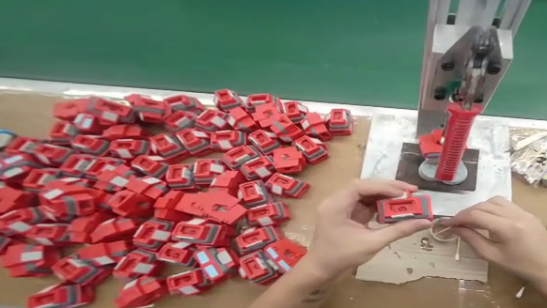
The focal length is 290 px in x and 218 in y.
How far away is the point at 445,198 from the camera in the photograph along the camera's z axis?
32.1 centimetres

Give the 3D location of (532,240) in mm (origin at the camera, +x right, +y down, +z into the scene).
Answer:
(210, 92, 183)

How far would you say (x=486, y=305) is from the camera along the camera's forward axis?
0.24 m

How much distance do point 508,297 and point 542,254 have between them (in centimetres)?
12.1

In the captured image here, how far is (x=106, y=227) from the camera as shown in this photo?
17.00 inches

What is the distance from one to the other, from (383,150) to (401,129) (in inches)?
1.97

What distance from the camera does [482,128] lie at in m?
0.36

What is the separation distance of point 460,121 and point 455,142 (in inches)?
0.85

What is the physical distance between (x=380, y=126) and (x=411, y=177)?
0.414 ft

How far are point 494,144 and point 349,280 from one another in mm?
305

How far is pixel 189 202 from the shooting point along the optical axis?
42.9 centimetres

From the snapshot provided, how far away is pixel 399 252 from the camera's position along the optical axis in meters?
0.31

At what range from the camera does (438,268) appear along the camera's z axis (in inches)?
11.06

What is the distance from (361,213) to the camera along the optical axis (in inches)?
10.76

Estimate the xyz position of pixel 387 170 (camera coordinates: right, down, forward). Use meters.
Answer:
(0.139, 0.022, 0.374)

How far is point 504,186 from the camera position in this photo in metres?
0.30

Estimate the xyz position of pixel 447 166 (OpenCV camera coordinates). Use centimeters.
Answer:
(13.4, 0.8, 21.6)
